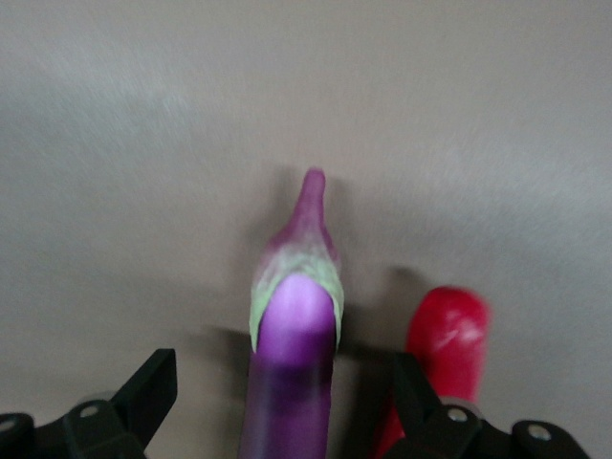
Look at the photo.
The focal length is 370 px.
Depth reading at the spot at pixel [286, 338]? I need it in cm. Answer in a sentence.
The distance from the camera to the spot at pixel [286, 338] is 13 cm.
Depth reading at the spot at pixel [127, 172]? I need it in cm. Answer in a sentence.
The distance from the camera to the spot at pixel [127, 172] is 16 cm.
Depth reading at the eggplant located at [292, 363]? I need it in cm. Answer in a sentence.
The distance from the camera to the eggplant located at [292, 363] is 13 cm.
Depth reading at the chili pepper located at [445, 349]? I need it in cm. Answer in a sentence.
The distance from the camera to the chili pepper located at [445, 349] is 14 cm.
